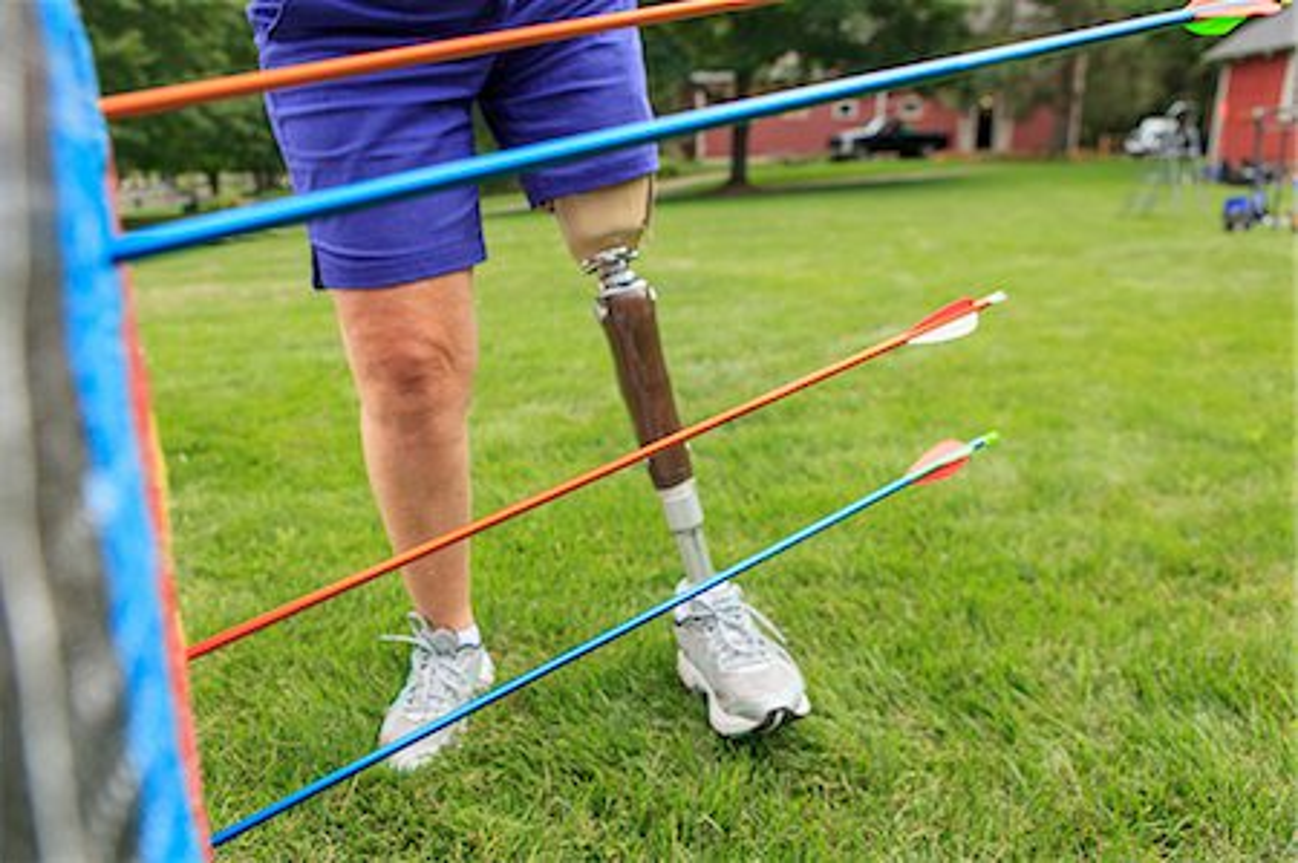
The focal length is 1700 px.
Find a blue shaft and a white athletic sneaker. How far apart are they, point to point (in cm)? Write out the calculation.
Blue shaft: pixel (581, 650), depth ≈ 132.4 cm
White athletic sneaker: pixel (434, 691), depth ≈ 166.1 cm
Gap across the image ≈ 17.8 cm
Depth gap = 166.1 − 132.4 = 33.7 cm
Total distance = √(gap across the image² + depth gap²) = √(17.8² + 33.7²) = 38.1 cm
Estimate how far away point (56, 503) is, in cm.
94.5
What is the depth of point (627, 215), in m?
1.60
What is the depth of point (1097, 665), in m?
1.78
